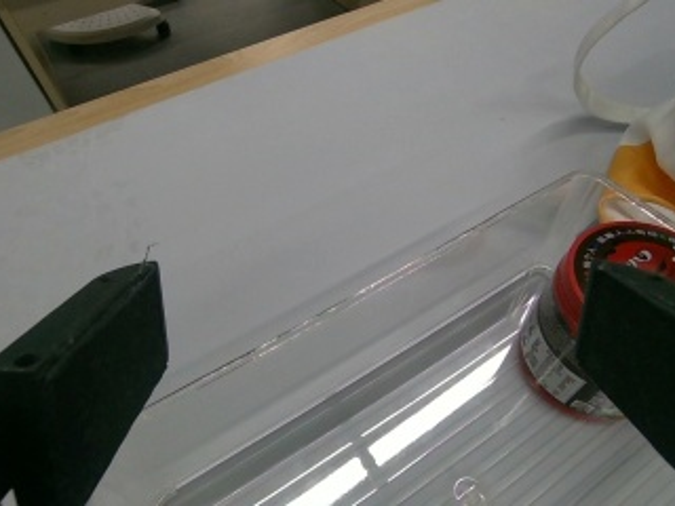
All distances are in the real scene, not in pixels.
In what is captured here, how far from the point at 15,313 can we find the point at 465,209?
29.9 cm

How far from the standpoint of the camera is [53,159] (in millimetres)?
369

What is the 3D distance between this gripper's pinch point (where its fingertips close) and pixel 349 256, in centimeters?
18.2

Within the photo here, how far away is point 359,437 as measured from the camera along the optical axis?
22.3cm

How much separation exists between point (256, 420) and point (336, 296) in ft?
0.279

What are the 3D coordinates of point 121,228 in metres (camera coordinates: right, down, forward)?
(-0.153, -0.017, 0.317)

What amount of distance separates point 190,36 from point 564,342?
73.95 inches

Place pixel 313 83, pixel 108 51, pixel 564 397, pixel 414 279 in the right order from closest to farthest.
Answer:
pixel 564 397
pixel 414 279
pixel 313 83
pixel 108 51

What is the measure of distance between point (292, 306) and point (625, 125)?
30.2 centimetres

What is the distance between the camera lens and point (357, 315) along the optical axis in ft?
0.875

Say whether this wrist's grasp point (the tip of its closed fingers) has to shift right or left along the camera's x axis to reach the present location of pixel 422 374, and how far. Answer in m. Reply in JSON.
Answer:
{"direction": "right", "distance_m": 0.039}

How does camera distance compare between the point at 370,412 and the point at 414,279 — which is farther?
the point at 414,279

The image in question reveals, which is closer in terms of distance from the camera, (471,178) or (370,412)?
(370,412)

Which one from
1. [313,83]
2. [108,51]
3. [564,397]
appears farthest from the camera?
[108,51]

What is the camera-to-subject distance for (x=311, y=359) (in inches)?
9.85

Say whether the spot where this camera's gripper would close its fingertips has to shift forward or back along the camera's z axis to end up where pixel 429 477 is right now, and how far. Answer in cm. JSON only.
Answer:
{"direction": "forward", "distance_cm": 9.8}

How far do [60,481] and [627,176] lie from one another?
1.016 feet

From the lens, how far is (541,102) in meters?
0.390

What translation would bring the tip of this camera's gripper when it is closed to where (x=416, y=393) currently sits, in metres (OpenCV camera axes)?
(0.034, 0.066, 0.124)

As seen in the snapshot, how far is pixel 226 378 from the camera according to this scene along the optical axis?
245 millimetres

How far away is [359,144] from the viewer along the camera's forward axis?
364 millimetres

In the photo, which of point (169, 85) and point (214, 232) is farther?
point (169, 85)

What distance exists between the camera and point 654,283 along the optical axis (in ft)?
0.274

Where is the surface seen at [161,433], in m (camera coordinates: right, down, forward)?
(-0.089, 0.091, 0.227)

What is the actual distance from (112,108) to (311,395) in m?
0.357

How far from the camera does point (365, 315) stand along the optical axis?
267mm

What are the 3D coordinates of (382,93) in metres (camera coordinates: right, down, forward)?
(0.040, -0.142, 0.407)
